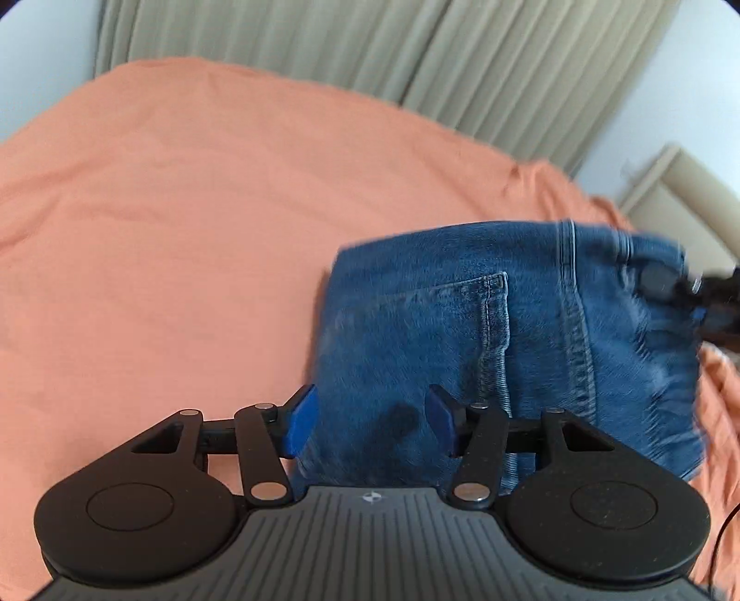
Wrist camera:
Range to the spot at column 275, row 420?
100 millimeters
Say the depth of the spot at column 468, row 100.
1267 millimeters
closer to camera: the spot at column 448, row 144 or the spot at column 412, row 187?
the spot at column 412, row 187
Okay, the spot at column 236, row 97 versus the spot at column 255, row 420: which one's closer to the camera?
the spot at column 255, row 420
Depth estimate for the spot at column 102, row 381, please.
163 millimeters
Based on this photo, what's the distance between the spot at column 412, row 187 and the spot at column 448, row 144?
335 millimeters
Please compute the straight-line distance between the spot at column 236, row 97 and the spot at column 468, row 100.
1133 millimeters
